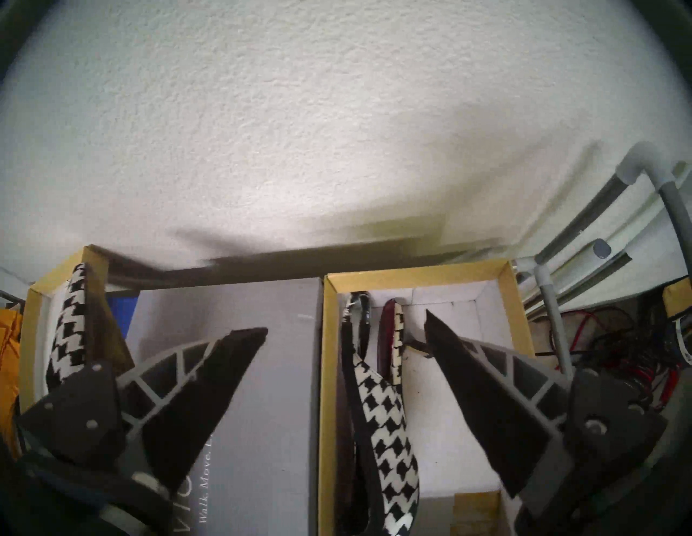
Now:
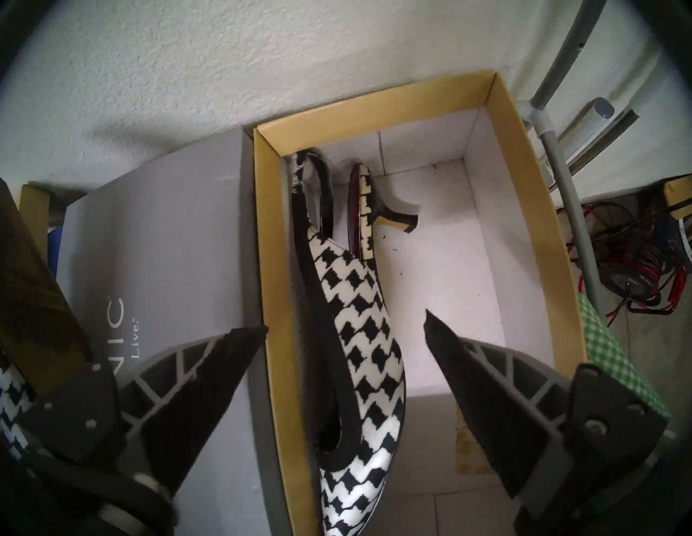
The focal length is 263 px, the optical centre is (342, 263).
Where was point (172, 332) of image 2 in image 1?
[245, 432]
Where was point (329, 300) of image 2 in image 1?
[368, 420]
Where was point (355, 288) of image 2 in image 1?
[388, 411]
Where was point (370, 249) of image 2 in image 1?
[399, 376]
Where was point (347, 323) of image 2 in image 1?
[380, 441]
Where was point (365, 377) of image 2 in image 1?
[390, 484]
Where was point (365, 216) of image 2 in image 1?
[397, 348]
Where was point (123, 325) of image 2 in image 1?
hidden
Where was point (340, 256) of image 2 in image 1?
[378, 384]
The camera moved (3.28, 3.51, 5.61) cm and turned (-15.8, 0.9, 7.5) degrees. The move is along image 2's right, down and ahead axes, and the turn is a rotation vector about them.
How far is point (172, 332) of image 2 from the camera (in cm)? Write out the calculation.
Same point in image 1: (245, 432)
Lens distortion: too large to triangulate
Depth: about 12.4 cm
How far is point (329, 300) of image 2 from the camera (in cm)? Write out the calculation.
Same point in image 1: (368, 420)
Lens distortion: too large to triangulate
Depth: about 14.2 cm
